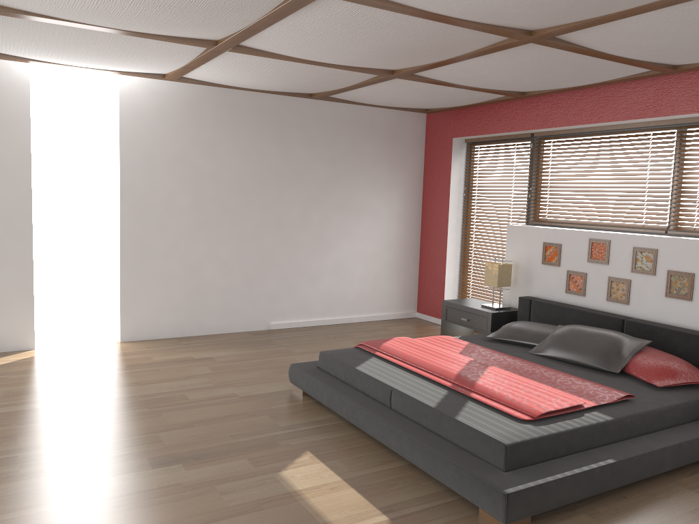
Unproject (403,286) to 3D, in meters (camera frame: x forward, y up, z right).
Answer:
(7.17, -0.30, 0.64)

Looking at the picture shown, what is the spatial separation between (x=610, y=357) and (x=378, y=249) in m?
3.33

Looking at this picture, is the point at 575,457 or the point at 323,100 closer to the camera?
the point at 575,457

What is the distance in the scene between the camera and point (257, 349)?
18.1 feet

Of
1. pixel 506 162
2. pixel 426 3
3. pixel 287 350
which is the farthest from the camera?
pixel 506 162

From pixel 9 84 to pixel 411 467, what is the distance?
14.3ft

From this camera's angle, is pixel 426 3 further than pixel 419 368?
No

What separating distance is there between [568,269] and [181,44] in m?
3.59

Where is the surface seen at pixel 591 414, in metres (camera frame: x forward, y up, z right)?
(3.21, -0.81, 1.28)

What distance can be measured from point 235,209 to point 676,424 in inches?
166

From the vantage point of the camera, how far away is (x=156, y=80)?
18.1 feet

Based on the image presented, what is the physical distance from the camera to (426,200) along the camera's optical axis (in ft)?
23.3

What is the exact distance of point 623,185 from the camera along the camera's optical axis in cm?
515

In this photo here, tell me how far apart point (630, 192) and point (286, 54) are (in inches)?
118

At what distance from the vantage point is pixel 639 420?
3253 millimetres

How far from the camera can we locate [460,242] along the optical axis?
6.89 metres

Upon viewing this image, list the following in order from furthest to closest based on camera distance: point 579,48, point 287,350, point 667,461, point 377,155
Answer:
point 377,155, point 287,350, point 579,48, point 667,461

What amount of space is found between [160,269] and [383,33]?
10.9 ft

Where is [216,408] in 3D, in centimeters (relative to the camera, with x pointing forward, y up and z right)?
(397, -96, -88)

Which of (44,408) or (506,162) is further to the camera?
(506,162)

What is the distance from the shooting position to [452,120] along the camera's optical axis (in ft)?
21.9

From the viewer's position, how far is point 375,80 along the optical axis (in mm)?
4908

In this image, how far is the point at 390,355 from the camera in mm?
4152
